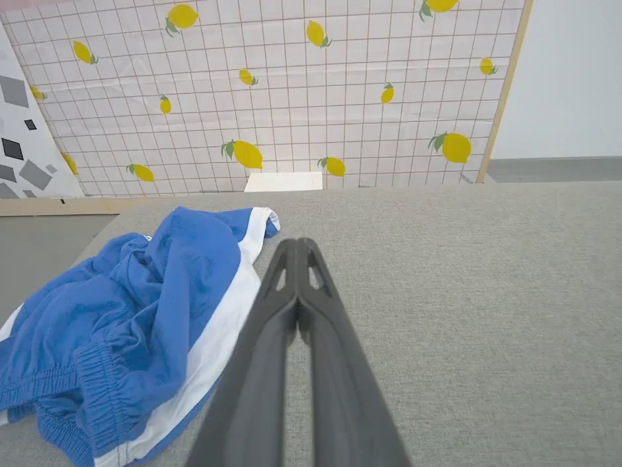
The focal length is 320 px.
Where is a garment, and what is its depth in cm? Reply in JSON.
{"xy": [105, 358], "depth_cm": 17.3}
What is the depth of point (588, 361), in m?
0.215
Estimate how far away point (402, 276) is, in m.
0.294
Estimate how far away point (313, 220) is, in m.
0.384
